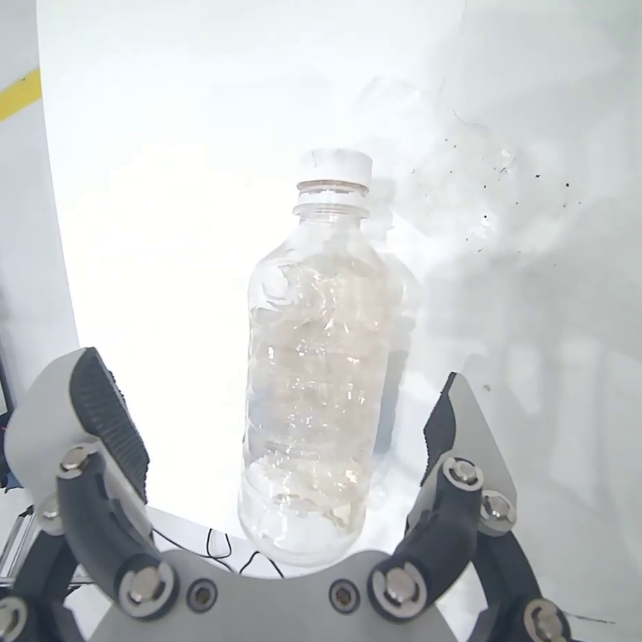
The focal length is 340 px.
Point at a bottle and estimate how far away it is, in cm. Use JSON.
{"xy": [318, 350], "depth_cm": 13.7}
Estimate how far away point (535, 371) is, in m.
0.148
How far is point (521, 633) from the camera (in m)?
0.059
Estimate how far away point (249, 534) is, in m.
0.167
